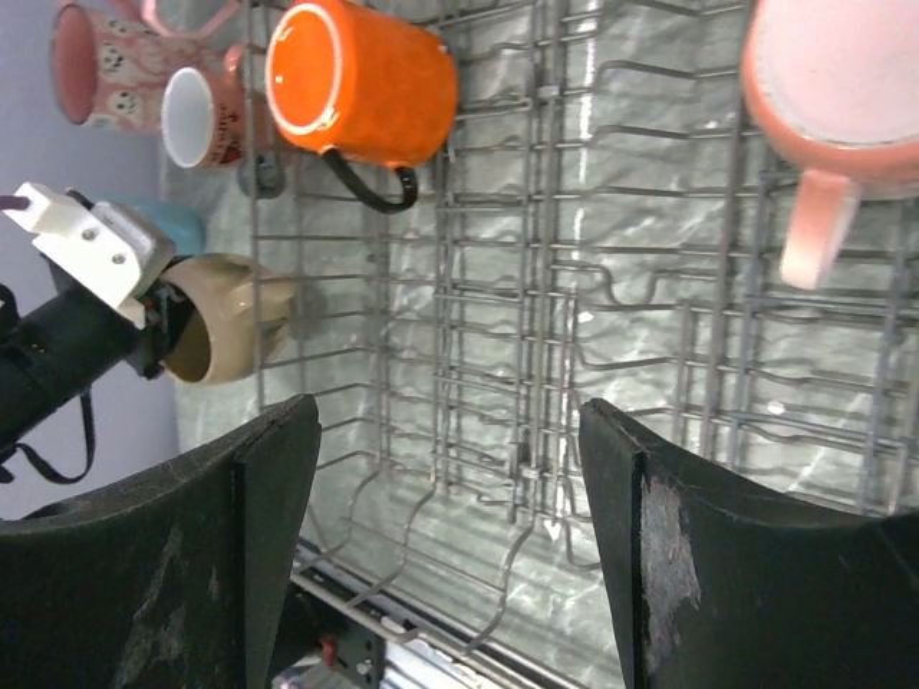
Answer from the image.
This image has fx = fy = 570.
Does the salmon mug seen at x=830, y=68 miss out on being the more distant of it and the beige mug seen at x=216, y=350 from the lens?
yes
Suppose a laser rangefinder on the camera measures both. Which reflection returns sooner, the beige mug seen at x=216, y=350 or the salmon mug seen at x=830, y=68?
the salmon mug
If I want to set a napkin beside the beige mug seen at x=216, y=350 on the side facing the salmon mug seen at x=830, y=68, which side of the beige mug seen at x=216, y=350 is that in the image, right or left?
right
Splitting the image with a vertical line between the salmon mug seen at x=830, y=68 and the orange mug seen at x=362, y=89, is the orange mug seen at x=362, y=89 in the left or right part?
left
